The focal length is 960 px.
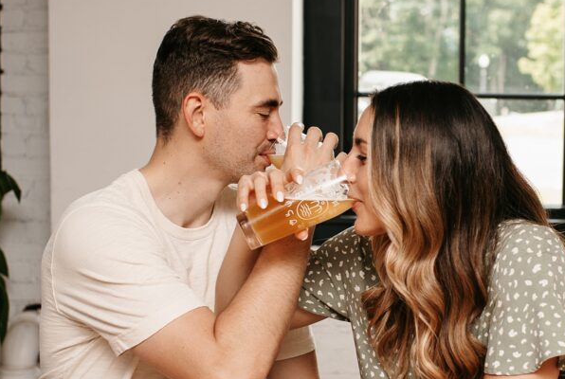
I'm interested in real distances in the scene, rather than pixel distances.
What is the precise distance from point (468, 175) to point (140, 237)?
535 millimetres

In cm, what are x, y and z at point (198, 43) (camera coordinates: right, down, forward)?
(-15, -27, 180)

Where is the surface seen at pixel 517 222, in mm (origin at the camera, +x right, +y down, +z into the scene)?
(353, 49, 1432)

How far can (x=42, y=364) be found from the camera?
1.73 metres

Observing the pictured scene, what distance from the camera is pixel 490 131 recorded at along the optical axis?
147 centimetres

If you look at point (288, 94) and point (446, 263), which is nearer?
point (446, 263)

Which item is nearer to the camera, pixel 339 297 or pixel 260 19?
pixel 339 297

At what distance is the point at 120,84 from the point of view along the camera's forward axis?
3117 mm

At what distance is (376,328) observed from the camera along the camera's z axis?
1.55m

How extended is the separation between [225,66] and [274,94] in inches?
4.3

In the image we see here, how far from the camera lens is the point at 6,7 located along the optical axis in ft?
11.5

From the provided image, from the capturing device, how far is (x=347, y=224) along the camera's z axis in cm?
348

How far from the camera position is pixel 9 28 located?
351cm

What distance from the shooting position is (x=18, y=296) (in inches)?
142

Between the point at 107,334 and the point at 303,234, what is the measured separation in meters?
0.35

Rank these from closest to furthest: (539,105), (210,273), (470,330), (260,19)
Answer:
1. (470,330)
2. (210,273)
3. (260,19)
4. (539,105)

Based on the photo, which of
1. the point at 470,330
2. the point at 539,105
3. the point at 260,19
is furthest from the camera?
the point at 539,105

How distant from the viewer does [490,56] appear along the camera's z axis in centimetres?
366

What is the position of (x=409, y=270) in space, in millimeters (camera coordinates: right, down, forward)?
(192, 123, 1451)

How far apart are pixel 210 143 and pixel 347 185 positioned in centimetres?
36

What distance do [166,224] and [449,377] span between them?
58 cm

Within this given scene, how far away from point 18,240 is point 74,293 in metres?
2.10

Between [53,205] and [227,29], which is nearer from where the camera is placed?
[227,29]
